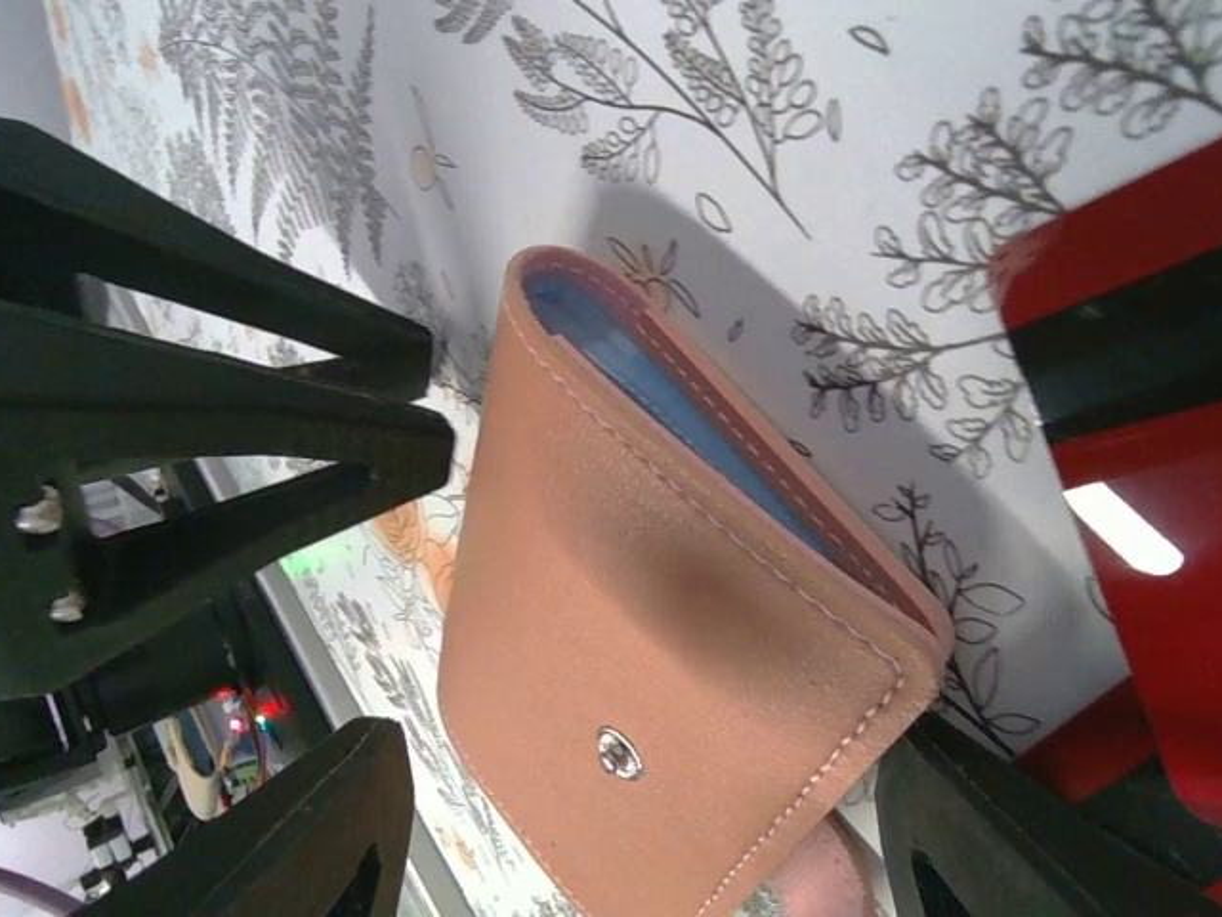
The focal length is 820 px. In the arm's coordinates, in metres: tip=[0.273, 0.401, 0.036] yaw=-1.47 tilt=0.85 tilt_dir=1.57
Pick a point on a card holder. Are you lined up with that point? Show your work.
Card holder: pixel (697, 639)
Going straight down, the gripper lands at: (711, 723)
Offset right in the picture ≈ -0.002 m
Offset up in the picture ≈ 0.011 m
Picture right, in the arm's axes = (cos(yaw), sin(yaw)) = (cos(-1.47), sin(-1.47)) = (0.101, -0.995)
Picture up, in the arm's axes = (-sin(yaw), cos(yaw)) = (0.995, 0.101)
Move = offset right * picture right + offset up * picture up = -0.002 * (0.101, -0.995) + 0.011 * (0.995, 0.101) = (0.011, 0.003) m
New position = tip + move = (0.273, 0.401) + (0.011, 0.003) = (0.284, 0.404) m
Distance to move = sqrt(0.011^2 + 0.003^2) = 0.011 m
Lined up (within 0.02 m)? 0.011 < 0.02, so yes
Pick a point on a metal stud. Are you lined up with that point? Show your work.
Metal stud: pixel (619, 759)
Going straight down, the gripper lands at: (711, 723)
Offset right in the picture ≈ -0.018 m
Offset up in the picture ≈ -0.017 m
Picture right, in the arm's axes = (cos(yaw), sin(yaw)) = (cos(-1.47), sin(-1.47)) = (0.101, -0.995)
Picture up, in the arm's axes = (-sin(yaw), cos(yaw)) = (0.995, 0.101)
Move = offset right * picture right + offset up * picture up = -0.018 * (0.101, -0.995) + (-0.017) * (0.995, 0.101) = (-0.019, 0.016) m
New position = tip + move = (0.273, 0.401) + (-0.019, 0.016) = (0.254, 0.417) m
Distance to move = sqrt((-0.019)^2 + 0.016^2) = 0.025 m
Lined up (within 0.02 m)? 0.025 >= 0.02, so no
